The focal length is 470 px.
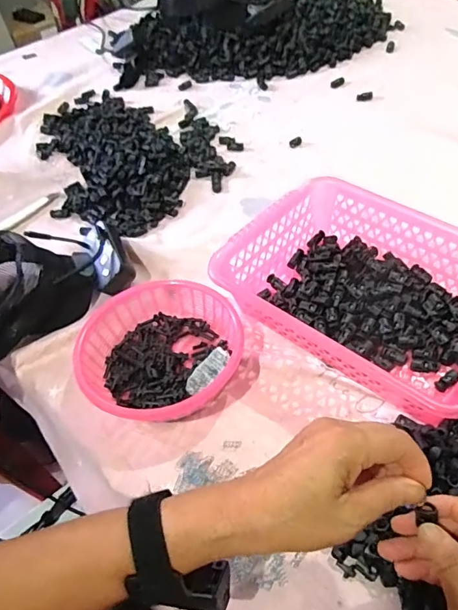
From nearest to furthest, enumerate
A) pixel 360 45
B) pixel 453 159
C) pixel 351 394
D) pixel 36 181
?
1. pixel 351 394
2. pixel 453 159
3. pixel 36 181
4. pixel 360 45

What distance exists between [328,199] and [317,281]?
112 mm

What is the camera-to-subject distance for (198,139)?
32.25 inches

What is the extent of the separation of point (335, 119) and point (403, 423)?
1.881ft

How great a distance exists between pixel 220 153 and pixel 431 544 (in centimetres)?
65.7

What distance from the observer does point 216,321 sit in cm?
54.7

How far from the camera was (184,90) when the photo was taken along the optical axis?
0.949 m

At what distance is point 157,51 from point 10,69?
1.031 feet

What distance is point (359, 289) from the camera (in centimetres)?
53.1

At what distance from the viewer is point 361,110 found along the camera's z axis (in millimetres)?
836

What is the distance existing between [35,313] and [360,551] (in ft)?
1.403

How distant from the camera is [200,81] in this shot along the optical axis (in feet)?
3.156

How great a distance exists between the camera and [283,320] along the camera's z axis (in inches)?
19.33

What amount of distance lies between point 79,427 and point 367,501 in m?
0.321

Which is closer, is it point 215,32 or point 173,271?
point 173,271

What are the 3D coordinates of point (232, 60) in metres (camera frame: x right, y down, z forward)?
(0.011, -0.461, 0.966)

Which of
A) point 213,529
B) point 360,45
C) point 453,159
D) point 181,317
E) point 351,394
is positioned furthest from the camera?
point 360,45

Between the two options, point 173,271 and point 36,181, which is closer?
point 173,271

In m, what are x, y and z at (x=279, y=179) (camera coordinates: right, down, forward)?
(0.078, -0.184, 0.732)

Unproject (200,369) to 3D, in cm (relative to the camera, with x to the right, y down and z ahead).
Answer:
(-2.8, 6.9, 49.0)

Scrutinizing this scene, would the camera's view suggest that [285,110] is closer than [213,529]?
No

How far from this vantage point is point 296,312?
53.1cm

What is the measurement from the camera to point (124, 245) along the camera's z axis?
64.4cm
